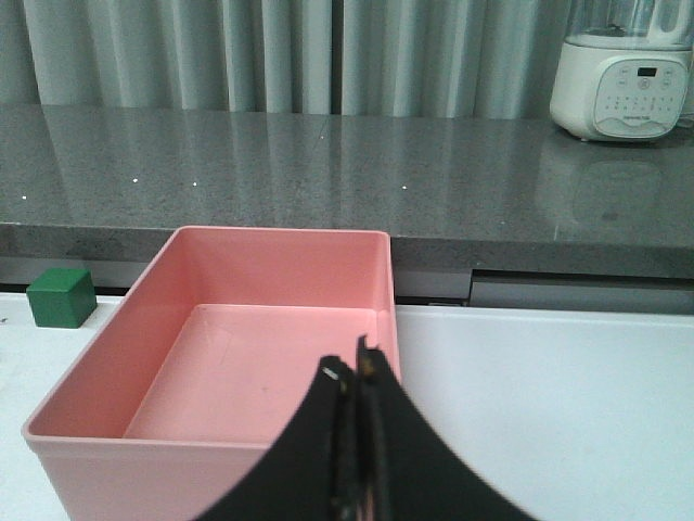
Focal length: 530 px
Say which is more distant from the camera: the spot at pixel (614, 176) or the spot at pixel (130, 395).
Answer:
Farther: the spot at pixel (614, 176)
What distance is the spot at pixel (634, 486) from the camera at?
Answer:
Looks like 42.2 centimeters.
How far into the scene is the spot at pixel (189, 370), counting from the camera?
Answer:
Maybe 53.2 centimeters.
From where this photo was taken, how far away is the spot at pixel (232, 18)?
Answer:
Depth: 111.9 centimeters.
